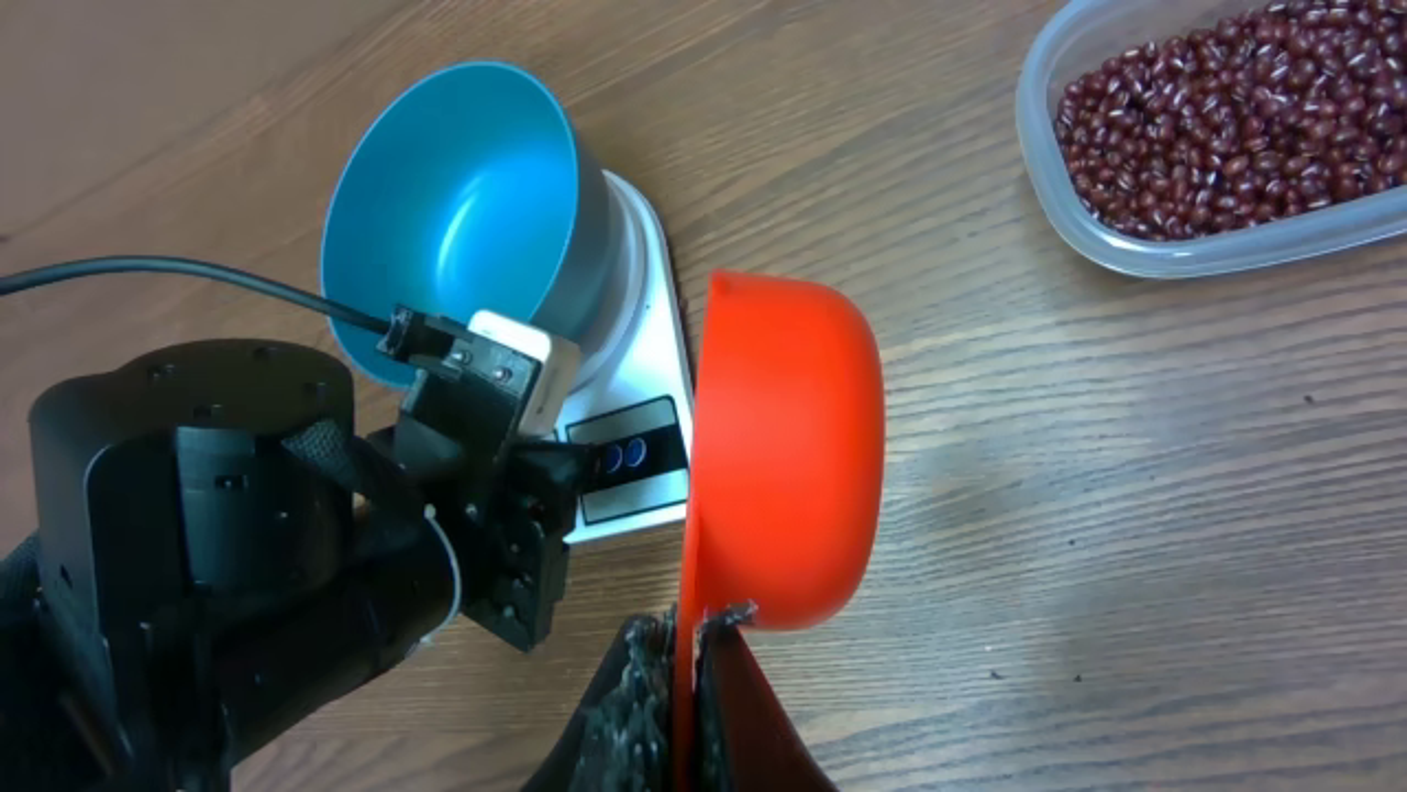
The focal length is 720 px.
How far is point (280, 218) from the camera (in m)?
0.575
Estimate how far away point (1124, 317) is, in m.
0.305
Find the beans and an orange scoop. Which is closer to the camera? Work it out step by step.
Beans: at (1232, 119), depth ≈ 25.9 cm
Orange scoop: at (781, 449), depth ≈ 10.0 cm
Depths: 10.0 < 25.9
Closer: orange scoop
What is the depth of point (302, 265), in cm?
55.2
